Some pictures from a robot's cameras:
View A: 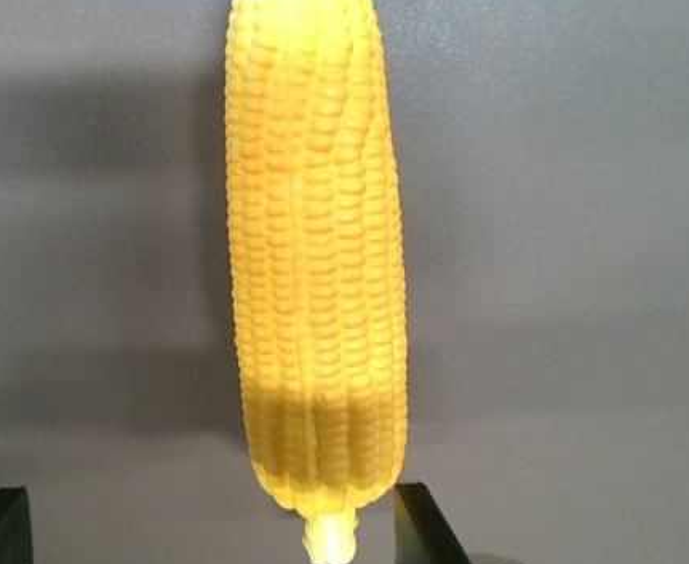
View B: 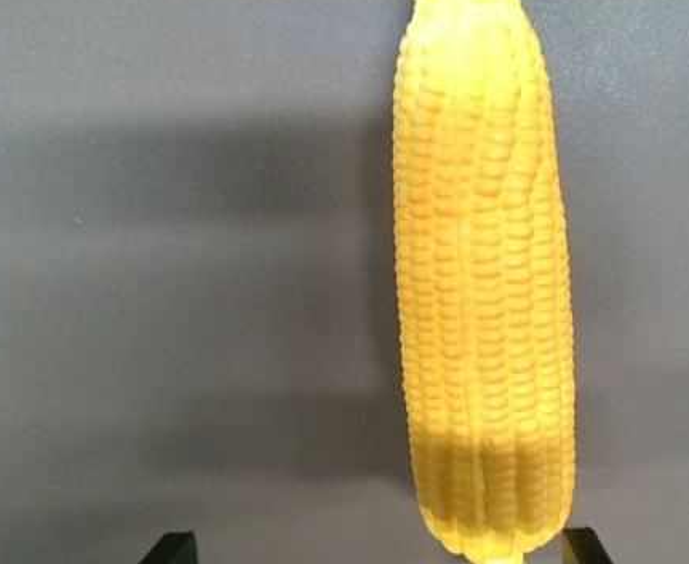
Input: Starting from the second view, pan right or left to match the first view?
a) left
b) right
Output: b)
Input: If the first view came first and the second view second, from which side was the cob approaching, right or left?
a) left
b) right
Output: a)
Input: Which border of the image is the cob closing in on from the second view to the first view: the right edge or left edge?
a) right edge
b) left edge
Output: b)
